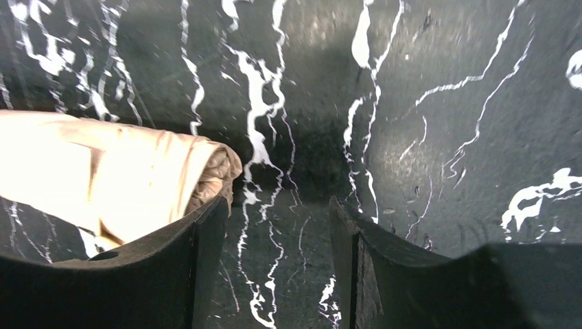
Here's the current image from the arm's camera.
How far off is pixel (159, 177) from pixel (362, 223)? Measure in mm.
99 millimetres
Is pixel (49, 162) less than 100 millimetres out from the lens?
no
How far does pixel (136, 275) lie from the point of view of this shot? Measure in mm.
62 millimetres
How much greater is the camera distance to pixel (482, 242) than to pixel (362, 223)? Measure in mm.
69 millimetres
